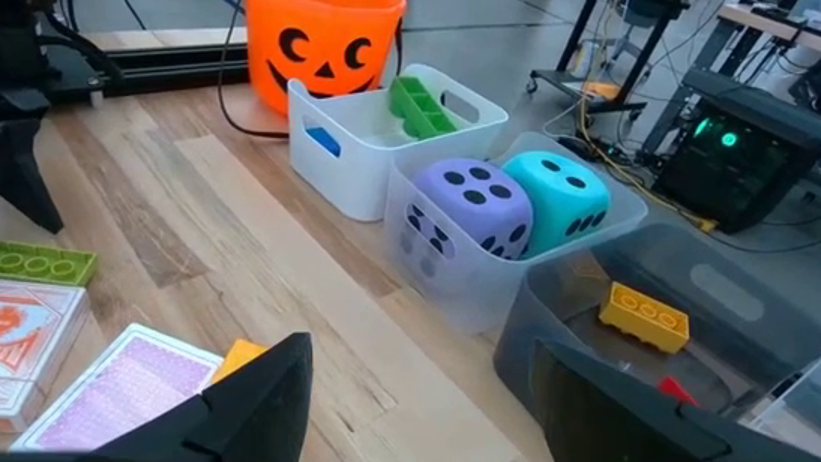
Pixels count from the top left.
Operator: Horizontally, is the gripper to the left or right of the cyan die at (562,195) in the frame?
Robot: Left.
Operator: Does the purple die at (475,203) appear to the left of the jaws? Reply YES or NO.
Robot: NO.
